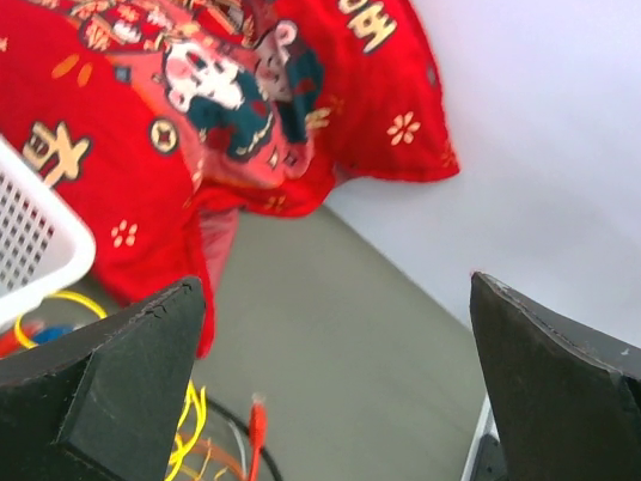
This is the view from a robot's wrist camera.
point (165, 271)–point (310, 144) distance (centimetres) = 28.1
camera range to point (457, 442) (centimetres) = 54.8
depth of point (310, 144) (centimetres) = 65.3
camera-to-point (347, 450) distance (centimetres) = 46.8
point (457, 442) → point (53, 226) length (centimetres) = 48.0
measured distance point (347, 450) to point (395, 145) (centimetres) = 38.7
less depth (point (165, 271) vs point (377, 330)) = point (165, 271)
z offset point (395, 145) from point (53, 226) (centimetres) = 27.8
